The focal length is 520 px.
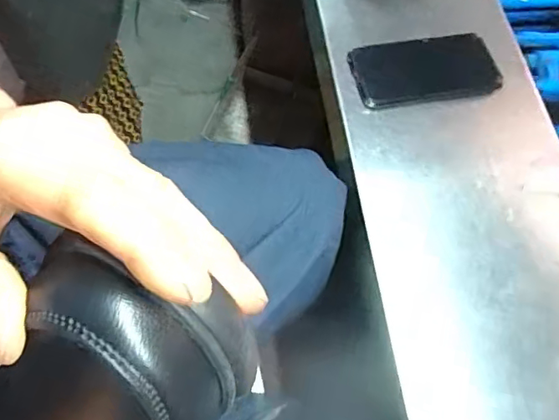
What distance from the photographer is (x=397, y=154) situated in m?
0.553

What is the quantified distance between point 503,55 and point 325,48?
208 millimetres

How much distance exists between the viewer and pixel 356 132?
0.558 m

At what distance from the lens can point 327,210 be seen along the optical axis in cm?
48.5

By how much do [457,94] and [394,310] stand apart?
10.25 inches

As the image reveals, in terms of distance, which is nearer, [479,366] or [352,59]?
[479,366]

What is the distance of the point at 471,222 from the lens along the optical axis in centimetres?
53.2

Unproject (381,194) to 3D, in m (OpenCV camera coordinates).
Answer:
(0.101, -0.017, 0.529)

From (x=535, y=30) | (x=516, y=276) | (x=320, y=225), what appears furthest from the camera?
(x=535, y=30)

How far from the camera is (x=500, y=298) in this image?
50.5cm

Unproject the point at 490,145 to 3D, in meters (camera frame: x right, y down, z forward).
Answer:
(0.225, -0.071, 0.569)

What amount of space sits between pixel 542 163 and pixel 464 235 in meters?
0.138

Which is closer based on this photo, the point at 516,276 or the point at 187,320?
the point at 187,320

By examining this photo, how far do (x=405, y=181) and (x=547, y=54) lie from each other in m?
0.326

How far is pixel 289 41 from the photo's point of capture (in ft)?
4.635

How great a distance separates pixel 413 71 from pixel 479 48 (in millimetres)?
91

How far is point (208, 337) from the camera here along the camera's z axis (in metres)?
0.158

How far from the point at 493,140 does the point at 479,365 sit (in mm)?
237

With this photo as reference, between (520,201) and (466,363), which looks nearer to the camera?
(466,363)

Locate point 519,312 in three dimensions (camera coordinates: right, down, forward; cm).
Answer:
(21.9, 9.2, 50.3)

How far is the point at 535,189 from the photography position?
56.5cm

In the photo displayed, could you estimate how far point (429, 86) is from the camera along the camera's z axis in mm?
588

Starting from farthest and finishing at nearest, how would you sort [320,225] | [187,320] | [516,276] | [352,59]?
1. [352,59]
2. [516,276]
3. [320,225]
4. [187,320]
